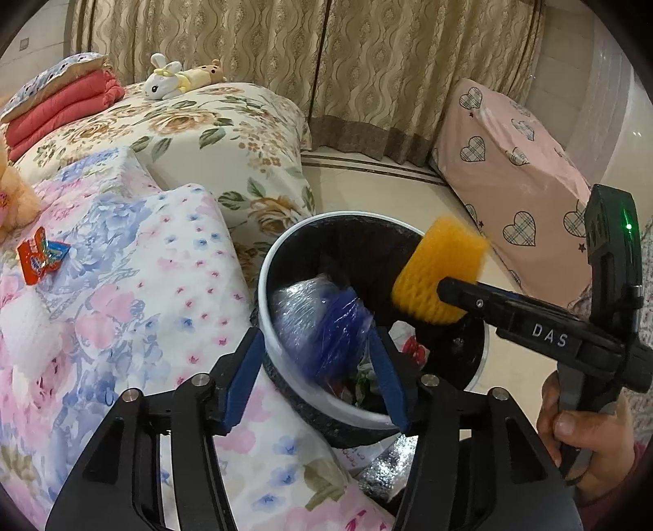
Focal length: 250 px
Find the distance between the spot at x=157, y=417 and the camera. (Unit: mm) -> about 60 millimetres
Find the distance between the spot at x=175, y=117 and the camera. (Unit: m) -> about 0.468 metres
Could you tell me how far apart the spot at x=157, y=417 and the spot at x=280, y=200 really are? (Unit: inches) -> about 21.2 inches
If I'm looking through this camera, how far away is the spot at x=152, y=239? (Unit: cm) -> about 23.2 centimetres
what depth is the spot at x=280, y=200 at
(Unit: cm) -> about 55.7 centimetres
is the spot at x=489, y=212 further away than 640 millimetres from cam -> yes
